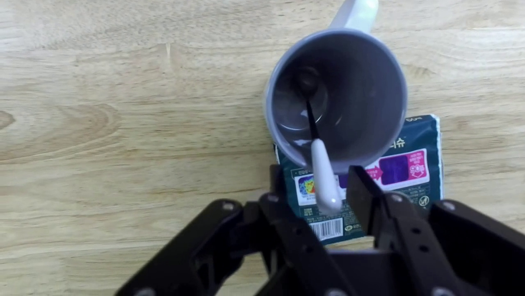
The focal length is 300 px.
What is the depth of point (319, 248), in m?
0.09
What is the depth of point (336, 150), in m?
0.21
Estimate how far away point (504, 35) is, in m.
0.30
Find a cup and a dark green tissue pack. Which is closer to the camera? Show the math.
Cup: pixel (358, 102), depth ~ 22.7 cm
Dark green tissue pack: pixel (405, 172), depth ~ 28.8 cm
Comparison: 22.7 < 28.8
Answer: cup
